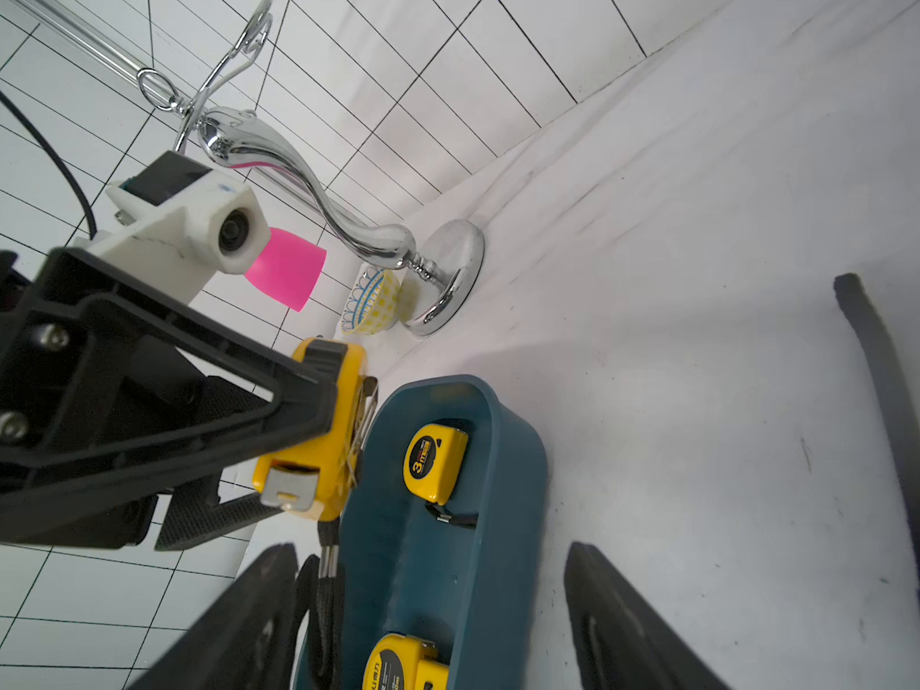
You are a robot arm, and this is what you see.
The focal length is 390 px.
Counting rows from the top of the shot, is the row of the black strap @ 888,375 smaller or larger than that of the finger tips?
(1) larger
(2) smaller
(2) smaller
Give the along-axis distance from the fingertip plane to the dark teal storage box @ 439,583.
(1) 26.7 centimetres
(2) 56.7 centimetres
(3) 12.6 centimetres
(3) 12.6 centimetres
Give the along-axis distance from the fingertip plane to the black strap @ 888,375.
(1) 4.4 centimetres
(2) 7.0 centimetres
(2) 7.0 centimetres
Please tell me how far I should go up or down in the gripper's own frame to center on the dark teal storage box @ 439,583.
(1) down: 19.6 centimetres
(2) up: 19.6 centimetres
(1) down: 19.6 centimetres
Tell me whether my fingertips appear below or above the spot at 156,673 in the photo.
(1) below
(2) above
(2) above
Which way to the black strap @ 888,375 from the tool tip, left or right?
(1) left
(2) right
(2) right
